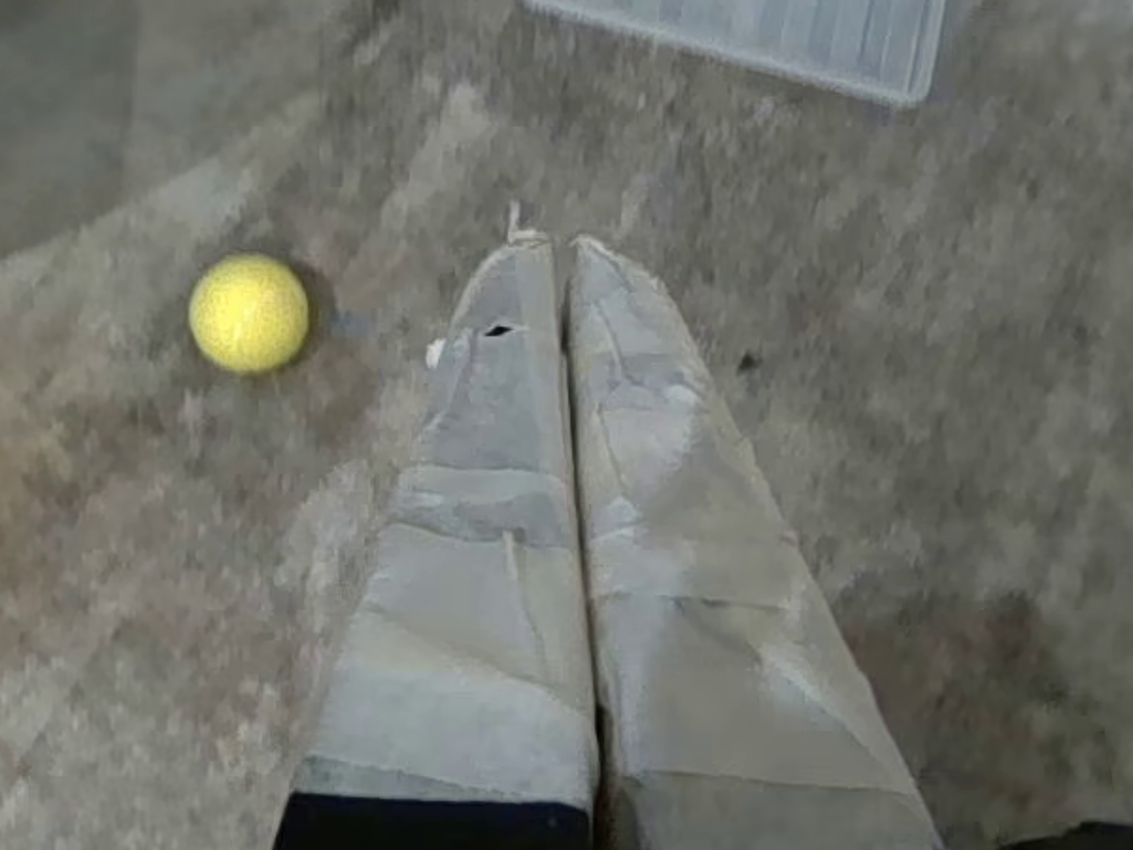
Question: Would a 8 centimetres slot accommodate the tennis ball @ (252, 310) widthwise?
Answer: Yes.

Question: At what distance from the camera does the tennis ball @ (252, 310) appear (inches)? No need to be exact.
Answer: 27 inches.

